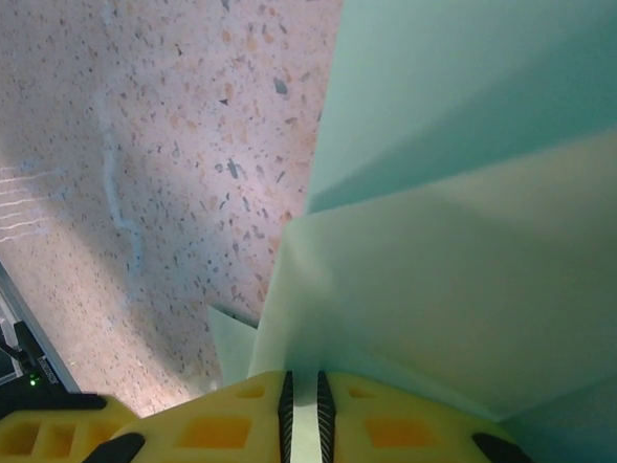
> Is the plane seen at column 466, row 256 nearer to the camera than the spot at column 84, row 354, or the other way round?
plane seen at column 466, row 256
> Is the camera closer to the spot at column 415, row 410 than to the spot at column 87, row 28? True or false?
true
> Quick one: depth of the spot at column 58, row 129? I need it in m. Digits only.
0.190
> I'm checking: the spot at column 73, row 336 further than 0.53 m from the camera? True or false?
false
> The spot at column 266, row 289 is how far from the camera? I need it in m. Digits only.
0.106
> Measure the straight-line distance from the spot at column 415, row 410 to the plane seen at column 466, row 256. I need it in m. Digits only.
0.028
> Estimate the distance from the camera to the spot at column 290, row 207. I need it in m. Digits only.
0.091
